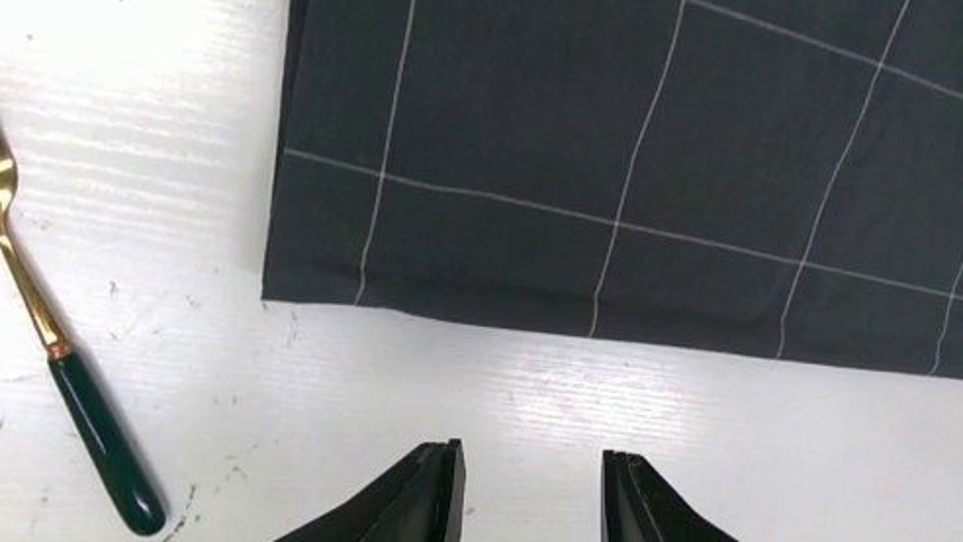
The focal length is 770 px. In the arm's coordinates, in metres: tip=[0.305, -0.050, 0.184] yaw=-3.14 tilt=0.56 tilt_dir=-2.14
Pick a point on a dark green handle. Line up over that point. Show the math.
Dark green handle: pixel (116, 460)
Spot straight below the gripper: (403, 253)
Gap right in the image ~ -0.116 m
Gap up in the image ~ -0.074 m
Image right, in the arm's axes = (cos(yaw), sin(yaw)) = (cos(-3.14), sin(-3.14)) = (-1.000, -0.002)
Image up, in the arm's axes = (-sin(yaw), cos(yaw)) = (0.002, -1.000)
Move = gap right * image right + gap up * image up = -0.116 * (-1.000, -0.002) + (-0.074) * (0.002, -1.000) = (0.116, 0.074) m
Goal = tip + move = (0.305, -0.050) + (0.116, 0.074) = (0.421, 0.024) m
Distance to move = sqrt(0.116**2 + 0.074**2) = 0.138 m
Lined up already (within 0.02 m)? 0.138 >= 0.02, so no
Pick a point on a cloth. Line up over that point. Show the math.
Cloth: pixel (868, 135)
Spot straight below the gripper: (403, 253)
Gap right in the image ~ 0.206 m
Gap up in the image ~ 0.039 m
Image right, in the arm's axes = (cos(yaw), sin(yaw)) = (cos(-3.14), sin(-3.14)) = (-1.000, -0.002)
Image up, in the arm's axes = (-sin(yaw), cos(yaw)) = (0.002, -1.000)
Move = gap right * image right + gap up * image up = 0.206 * (-1.000, -0.002) + 0.039 * (0.002, -1.000) = (-0.206, -0.039) m
Goal = tip + move = (0.305, -0.050) + (-0.206, -0.039) = (0.099, -0.089) m
Distance to move = sqrt((-0.206)**2 + (-0.039)**2) = 0.210 m
Lined up already (within 0.02 m)? 0.210 >= 0.02, so no
